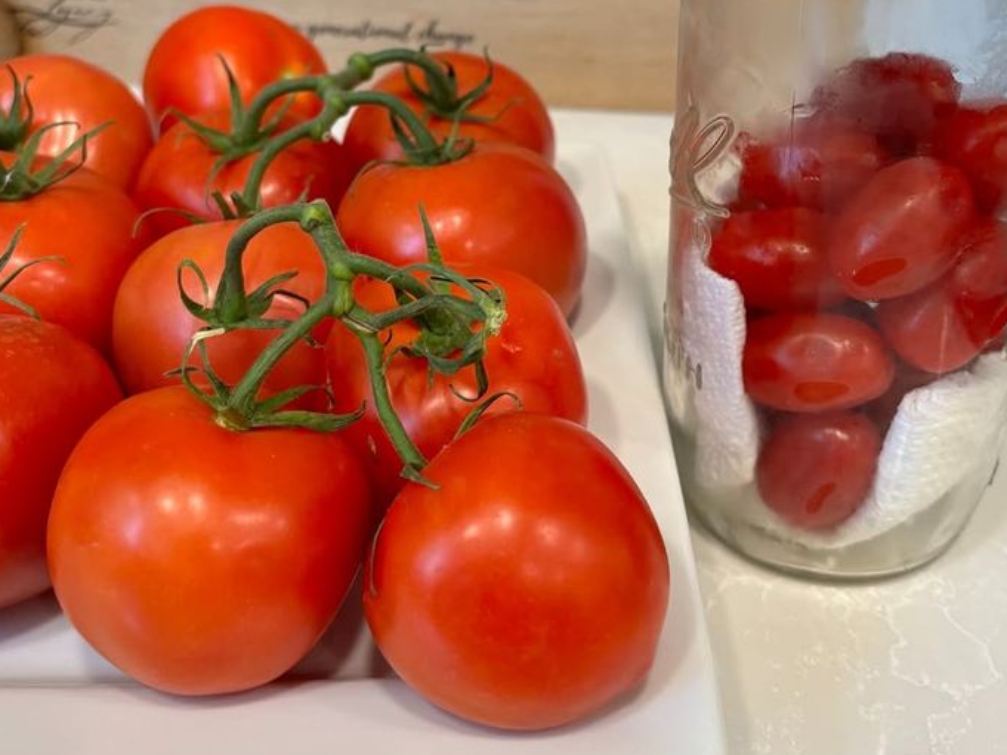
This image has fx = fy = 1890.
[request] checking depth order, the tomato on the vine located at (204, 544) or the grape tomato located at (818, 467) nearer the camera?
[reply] the tomato on the vine
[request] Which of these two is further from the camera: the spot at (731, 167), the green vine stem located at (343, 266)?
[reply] the spot at (731, 167)
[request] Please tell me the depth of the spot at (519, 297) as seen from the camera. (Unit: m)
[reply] approx. 0.456 m
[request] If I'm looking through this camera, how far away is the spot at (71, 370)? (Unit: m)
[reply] approx. 0.451 m
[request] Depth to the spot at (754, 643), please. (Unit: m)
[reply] approx. 0.466 m
